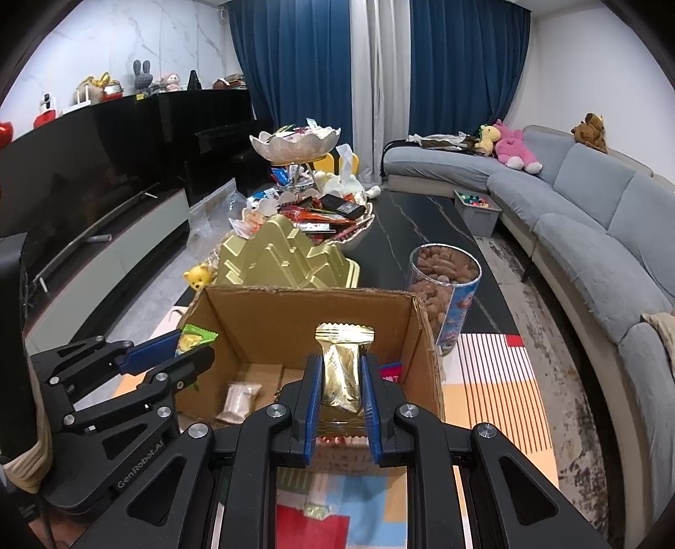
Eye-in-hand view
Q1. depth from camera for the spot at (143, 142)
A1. 117.0 cm

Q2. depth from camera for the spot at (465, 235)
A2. 67.9 cm

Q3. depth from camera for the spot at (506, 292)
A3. 107.0 cm

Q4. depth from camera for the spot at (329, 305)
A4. 26.3 cm

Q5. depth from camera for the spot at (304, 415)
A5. 7.5 cm

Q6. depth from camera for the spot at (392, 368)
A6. 29.3 cm

